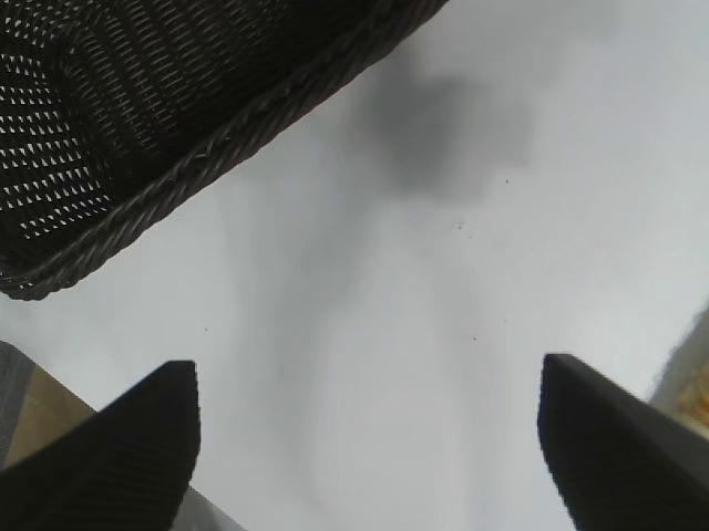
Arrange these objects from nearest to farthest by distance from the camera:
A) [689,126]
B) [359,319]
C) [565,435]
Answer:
[565,435], [689,126], [359,319]

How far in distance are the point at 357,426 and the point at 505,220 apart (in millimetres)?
153

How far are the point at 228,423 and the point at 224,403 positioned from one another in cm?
1.4

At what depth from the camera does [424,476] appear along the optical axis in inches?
13.48

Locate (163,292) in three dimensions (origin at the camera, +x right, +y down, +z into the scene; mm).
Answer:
(-129, 26, 377)

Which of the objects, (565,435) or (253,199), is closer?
(565,435)

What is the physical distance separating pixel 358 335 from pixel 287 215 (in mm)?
86

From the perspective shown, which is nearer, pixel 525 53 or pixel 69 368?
pixel 525 53

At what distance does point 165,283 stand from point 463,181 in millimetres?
204

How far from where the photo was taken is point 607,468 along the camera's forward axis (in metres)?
0.09

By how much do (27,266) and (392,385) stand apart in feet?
0.69

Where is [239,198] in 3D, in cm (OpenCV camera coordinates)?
(-7.4, -3.4, 35.7)

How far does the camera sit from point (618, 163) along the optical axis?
0.29 meters

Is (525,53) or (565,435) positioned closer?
(565,435)

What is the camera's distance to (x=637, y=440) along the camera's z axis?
3.32 inches

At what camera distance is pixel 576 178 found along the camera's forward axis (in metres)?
0.30

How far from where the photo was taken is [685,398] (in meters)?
0.28

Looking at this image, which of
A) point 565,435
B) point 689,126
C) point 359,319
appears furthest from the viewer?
point 359,319

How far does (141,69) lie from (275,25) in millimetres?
94

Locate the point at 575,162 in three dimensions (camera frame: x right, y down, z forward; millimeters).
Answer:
(114, -48, 300)

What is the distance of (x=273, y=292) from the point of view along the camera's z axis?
355mm

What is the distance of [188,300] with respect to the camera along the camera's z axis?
37.2 cm

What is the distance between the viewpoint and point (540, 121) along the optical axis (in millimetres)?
303
